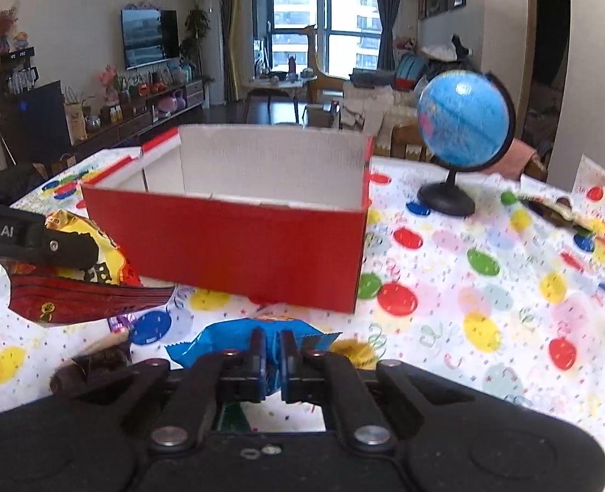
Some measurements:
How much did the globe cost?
The photo doesn't show the globe's price, so I can't tell.
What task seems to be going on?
Grippers seem to be picking up shiny packages from the table, perhaps to put them in the open red container.
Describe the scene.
A table with a colorful balloon-patterned cloth holds an open container with red sides, a globe and some shiny packages. Black gripper jaws are at the bottom, and another black device marked "AI" is at the left. Behind the table is a living room with a wall-mounted TV, a long cabinet and a bright window.
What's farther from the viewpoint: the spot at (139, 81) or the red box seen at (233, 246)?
The spot at (139, 81).
